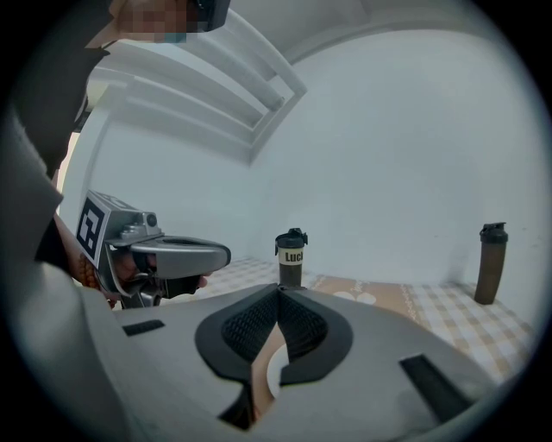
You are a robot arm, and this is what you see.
The spot at pixel (x=291, y=251) has a depth from the camera of 382 mm.
Of the spot at pixel (x=305, y=107) and the spot at pixel (x=358, y=215), nearest the camera position is the spot at pixel (x=358, y=215).
The distance between the lens and the spot at pixel (x=385, y=232) is 412 mm.
Between the spot at pixel (x=379, y=121) and the spot at pixel (x=355, y=123), the object deeper in the scene is the spot at pixel (x=355, y=123).
